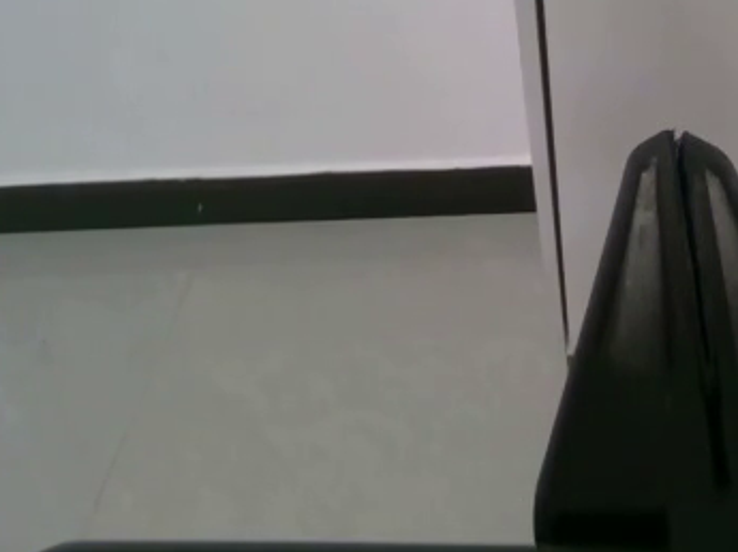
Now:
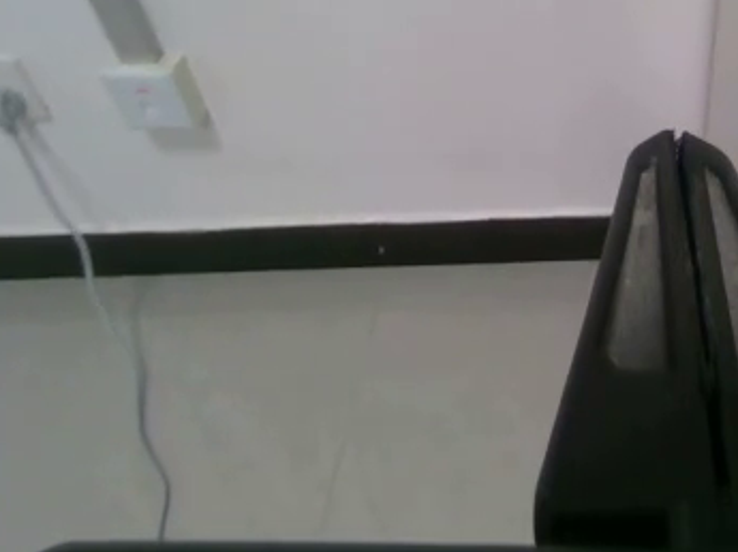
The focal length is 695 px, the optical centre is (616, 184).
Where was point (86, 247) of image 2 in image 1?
out of view
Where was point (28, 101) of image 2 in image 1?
out of view
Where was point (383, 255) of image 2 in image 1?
[194, 213]
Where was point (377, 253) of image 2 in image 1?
[186, 210]
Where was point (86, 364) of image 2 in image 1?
out of view
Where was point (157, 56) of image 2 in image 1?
out of view
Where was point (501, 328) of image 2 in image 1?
[322, 299]
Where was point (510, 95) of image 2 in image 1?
[298, 28]
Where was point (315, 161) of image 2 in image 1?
[85, 106]
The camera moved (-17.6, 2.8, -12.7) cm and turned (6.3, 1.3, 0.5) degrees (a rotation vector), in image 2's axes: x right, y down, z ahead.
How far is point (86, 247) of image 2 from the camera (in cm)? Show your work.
Same point in image 1: out of view, so can't triangulate
Depth ≈ 78.2 cm
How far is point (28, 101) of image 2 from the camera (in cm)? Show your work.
Same point in image 1: out of view, so can't triangulate
Depth ≈ 68.2 cm
